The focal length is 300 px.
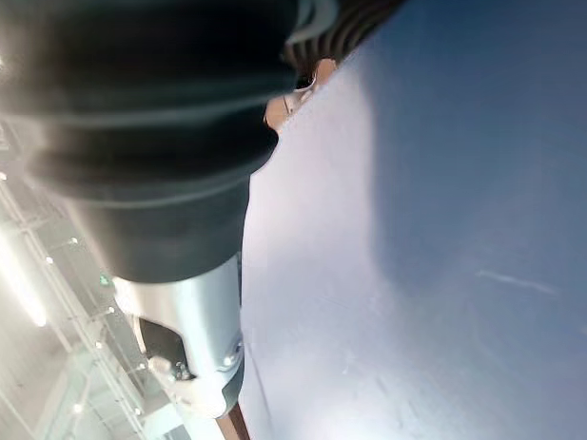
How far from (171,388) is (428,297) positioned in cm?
8.5

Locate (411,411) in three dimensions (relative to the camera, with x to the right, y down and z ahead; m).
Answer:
(0.039, 0.064, 0.098)

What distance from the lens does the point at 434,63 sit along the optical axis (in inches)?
2.81

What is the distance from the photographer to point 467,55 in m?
0.065

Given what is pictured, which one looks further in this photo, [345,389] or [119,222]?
[345,389]

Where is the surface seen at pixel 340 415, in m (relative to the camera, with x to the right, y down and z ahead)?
(0.023, 0.096, 0.143)

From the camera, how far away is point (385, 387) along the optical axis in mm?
108

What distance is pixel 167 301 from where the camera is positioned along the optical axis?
3.11 inches

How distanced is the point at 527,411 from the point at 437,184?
0.054 meters

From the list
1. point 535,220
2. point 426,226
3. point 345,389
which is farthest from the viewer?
point 345,389

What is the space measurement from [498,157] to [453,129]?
12mm

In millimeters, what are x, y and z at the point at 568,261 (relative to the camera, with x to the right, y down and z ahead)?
(48, 7, 54)

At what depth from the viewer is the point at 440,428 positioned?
0.088m

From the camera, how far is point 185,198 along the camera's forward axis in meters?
0.062

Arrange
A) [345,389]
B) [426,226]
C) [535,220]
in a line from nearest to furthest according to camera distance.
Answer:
[535,220]
[426,226]
[345,389]

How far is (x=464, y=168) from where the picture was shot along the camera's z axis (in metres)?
0.069

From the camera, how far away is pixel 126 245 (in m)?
0.068

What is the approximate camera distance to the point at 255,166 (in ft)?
0.217

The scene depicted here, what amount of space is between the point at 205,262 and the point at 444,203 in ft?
0.202

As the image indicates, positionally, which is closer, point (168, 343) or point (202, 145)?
point (202, 145)
